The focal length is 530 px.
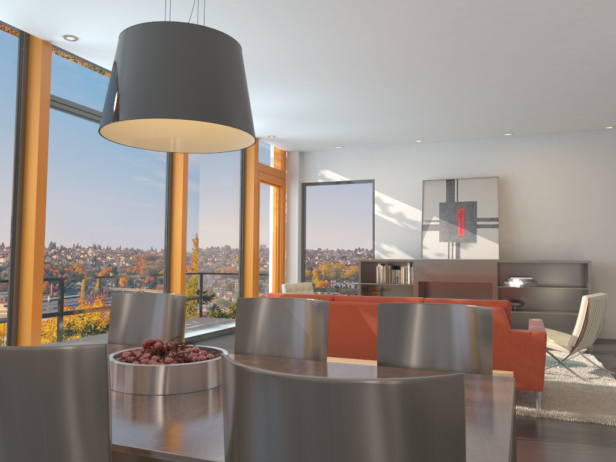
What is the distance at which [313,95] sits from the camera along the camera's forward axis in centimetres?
649

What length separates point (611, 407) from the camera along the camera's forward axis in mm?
4080

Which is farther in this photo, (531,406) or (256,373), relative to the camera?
(531,406)

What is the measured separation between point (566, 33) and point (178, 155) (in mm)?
4604

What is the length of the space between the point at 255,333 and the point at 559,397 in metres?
3.08

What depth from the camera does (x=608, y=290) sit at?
7982 mm

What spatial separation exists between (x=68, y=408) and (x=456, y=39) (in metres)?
4.61

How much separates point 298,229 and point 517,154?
12.9 ft

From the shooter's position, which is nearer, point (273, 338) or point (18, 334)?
point (273, 338)

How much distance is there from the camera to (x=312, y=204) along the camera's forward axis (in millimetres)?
9929

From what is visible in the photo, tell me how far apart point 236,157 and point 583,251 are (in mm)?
5571

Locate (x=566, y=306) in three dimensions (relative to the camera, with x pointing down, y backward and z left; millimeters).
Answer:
(1208, -8038, -3902)

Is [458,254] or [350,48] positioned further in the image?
[458,254]

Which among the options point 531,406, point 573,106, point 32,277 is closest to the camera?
point 531,406

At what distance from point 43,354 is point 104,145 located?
514cm

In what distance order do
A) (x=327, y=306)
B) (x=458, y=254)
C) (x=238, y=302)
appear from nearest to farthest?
(x=327, y=306) < (x=238, y=302) < (x=458, y=254)

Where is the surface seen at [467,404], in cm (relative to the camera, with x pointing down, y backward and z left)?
(55, -165, -49)

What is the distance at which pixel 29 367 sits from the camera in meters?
1.13

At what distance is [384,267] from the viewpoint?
8.63 m

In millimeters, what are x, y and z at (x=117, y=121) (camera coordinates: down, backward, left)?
(-344, -1745, 625)

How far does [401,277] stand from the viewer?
27.9ft

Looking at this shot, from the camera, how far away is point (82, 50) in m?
5.13

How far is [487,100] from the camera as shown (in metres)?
6.66
